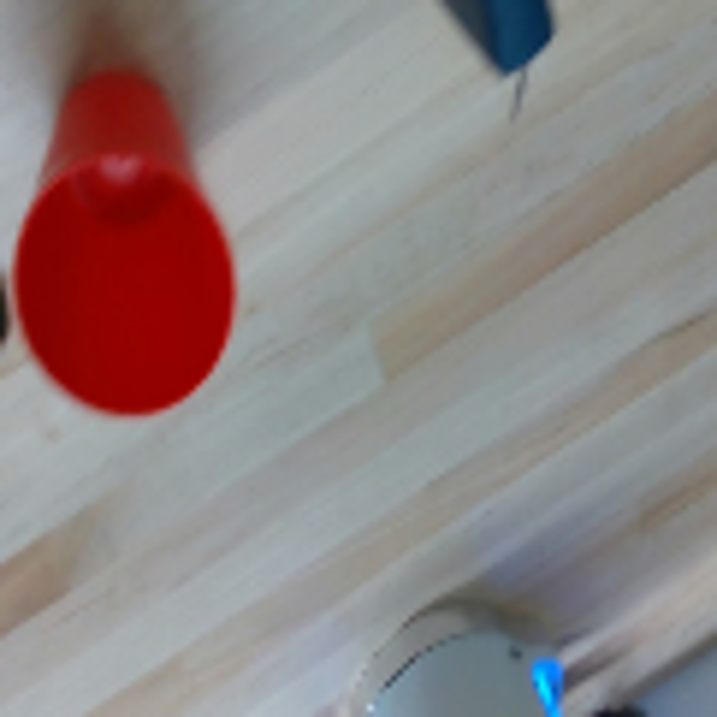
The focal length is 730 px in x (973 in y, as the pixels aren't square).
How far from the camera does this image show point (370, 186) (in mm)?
363

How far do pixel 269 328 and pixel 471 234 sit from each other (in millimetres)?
114

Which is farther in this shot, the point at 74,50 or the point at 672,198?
the point at 672,198

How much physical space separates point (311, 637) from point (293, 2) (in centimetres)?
30.3

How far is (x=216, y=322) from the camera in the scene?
0.277 m

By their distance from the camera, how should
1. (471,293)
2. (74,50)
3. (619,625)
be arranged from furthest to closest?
1. (619,625)
2. (471,293)
3. (74,50)

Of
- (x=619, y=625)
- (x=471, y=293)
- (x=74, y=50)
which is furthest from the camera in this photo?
(x=619, y=625)

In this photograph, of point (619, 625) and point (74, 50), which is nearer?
point (74, 50)

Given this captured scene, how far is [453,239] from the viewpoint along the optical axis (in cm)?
39.0

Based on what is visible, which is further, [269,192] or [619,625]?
[619,625]

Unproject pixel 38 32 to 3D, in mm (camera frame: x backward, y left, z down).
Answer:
(-290, 126, -96)

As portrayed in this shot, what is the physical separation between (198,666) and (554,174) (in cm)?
30.9

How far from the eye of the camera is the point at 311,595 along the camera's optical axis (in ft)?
1.537

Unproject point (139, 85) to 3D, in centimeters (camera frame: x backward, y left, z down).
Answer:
(-29.1, 8.6, -8.1)

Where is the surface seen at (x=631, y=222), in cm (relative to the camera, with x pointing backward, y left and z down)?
(-41.7, -15.5, -5.8)

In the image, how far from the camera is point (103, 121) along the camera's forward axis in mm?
255

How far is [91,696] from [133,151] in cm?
30.8

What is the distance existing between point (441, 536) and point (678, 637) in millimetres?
266

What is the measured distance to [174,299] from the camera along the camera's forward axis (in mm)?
296

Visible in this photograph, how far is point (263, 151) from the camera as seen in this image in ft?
1.112

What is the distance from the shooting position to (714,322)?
471 millimetres

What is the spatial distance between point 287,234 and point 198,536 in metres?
0.148

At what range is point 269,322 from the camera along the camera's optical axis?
0.379 metres
